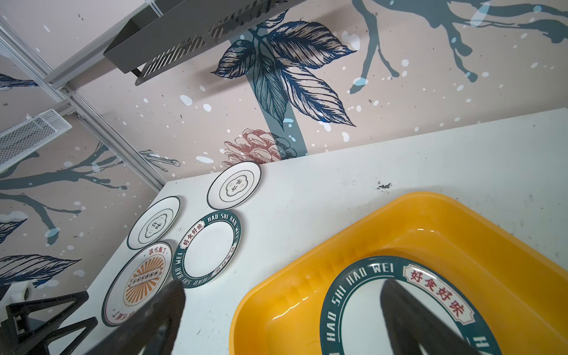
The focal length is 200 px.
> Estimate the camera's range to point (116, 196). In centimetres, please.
69.7 centimetres
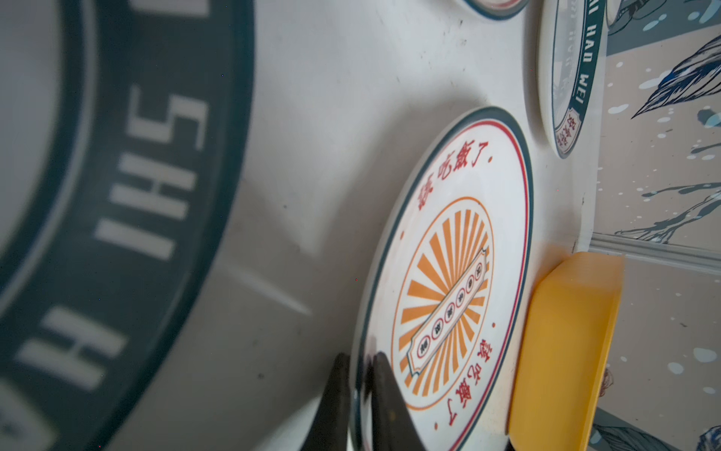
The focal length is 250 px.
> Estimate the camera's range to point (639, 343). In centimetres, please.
63.2 centimetres
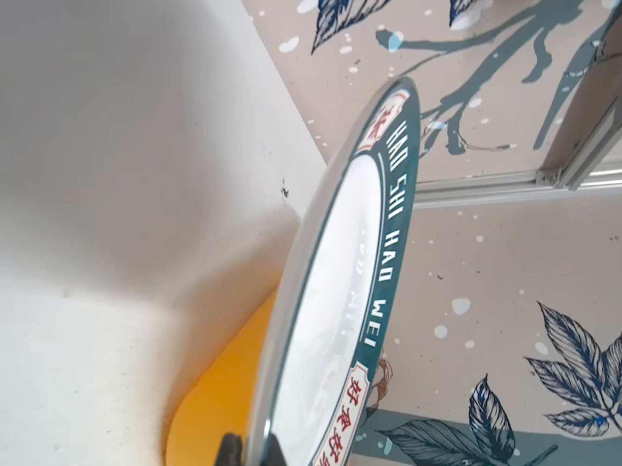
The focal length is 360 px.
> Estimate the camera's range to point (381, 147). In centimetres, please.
15.1 centimetres
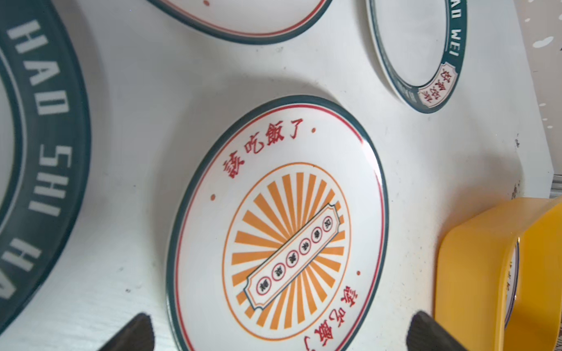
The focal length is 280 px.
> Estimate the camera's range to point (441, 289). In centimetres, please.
32.6 centimetres
